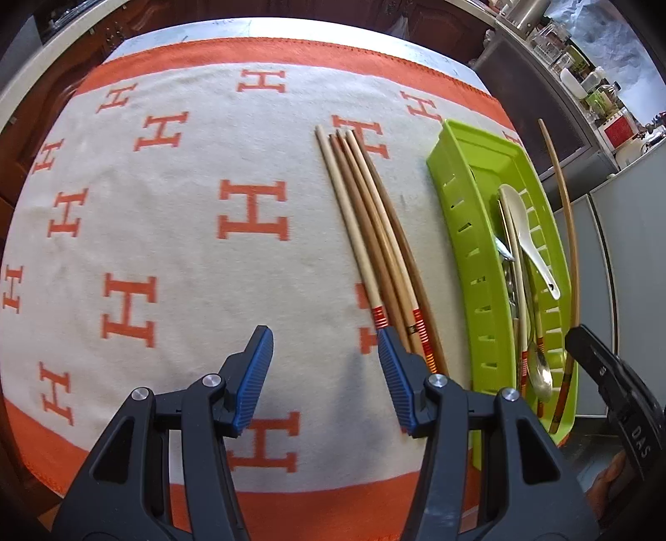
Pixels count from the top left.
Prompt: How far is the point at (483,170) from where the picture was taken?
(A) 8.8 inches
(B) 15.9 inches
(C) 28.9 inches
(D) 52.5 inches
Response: A

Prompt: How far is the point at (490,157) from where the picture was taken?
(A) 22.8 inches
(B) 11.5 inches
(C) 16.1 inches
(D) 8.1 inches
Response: D

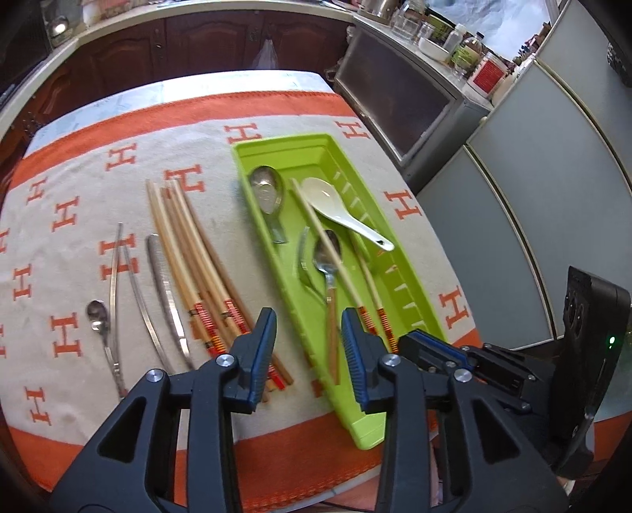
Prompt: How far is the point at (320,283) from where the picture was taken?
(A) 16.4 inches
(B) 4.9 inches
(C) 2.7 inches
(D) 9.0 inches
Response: D

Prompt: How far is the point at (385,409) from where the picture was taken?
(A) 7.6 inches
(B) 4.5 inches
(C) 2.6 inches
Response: C

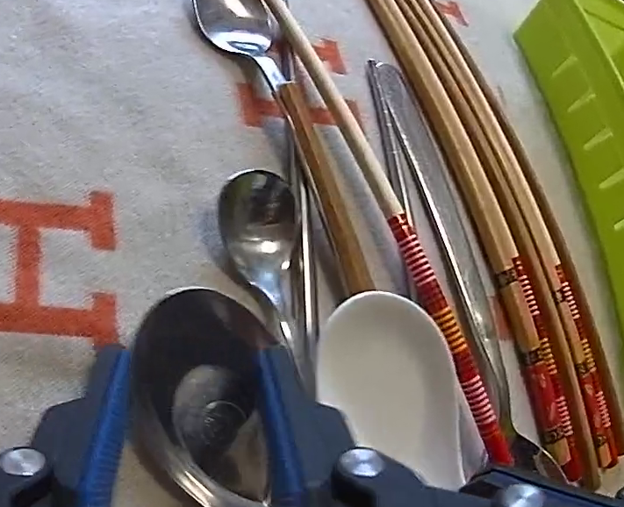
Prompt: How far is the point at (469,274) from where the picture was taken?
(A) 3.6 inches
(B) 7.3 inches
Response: B

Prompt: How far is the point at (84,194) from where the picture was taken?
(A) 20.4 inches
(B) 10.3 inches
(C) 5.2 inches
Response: C

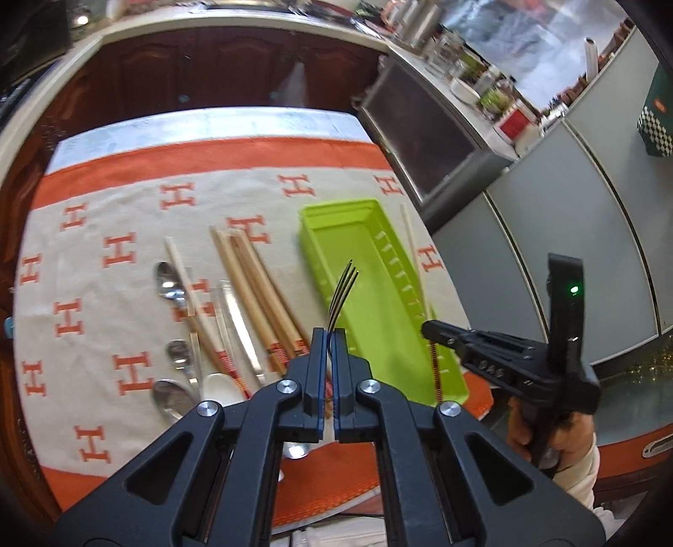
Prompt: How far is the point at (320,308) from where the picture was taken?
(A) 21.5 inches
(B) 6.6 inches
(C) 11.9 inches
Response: C

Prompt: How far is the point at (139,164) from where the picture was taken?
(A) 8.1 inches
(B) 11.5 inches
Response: B

